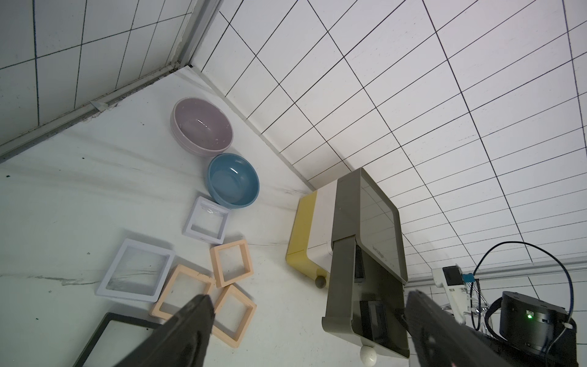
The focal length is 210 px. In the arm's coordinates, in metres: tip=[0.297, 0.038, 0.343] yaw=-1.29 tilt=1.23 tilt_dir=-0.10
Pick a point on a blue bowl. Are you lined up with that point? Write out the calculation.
Blue bowl: pixel (231, 179)
Spot straight below the gripper: (129, 321)
Error right in the picture ≈ 0.093 m
Error up in the picture ≈ 0.265 m
Picture right, in the arm's axes = (cos(yaw), sin(yaw)) = (cos(-1.29), sin(-1.29)) = (0.277, -0.961)
Picture up, in the arm's axes = (-sin(yaw), cos(yaw)) = (0.961, 0.277)
Move = error right · picture right + error up · picture up = 0.093 · (0.277, -0.961) + 0.265 · (0.961, 0.277) = (0.280, -0.016) m
New position = tip + move = (0.297, 0.038) + (0.280, -0.016) = (0.577, 0.022) m
Distance to move = √(0.280² + (-0.016)²) = 0.280 m
Lined up (within 0.02 m)? 0.280 ≥ 0.02, so no
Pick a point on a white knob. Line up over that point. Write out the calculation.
White knob: pixel (367, 353)
Spot straight below the gripper: (129, 321)
Error right in the picture ≈ 0.311 m
Error up in the picture ≈ -0.039 m
Picture right, in the arm's axes = (cos(yaw), sin(yaw)) = (cos(-1.29), sin(-1.29)) = (0.277, -0.961)
Picture up, in the arm's axes = (-sin(yaw), cos(yaw)) = (0.961, 0.277)
Move = error right · picture right + error up · picture up = 0.311 · (0.277, -0.961) + (-0.039) · (0.961, 0.277) = (0.049, -0.310) m
New position = tip + move = (0.297, 0.038) + (0.049, -0.310) = (0.346, -0.272) m
Distance to move = √(0.049² + (-0.310)²) = 0.314 m
Already lined up (within 0.02 m)? 0.314 ≥ 0.02, so no
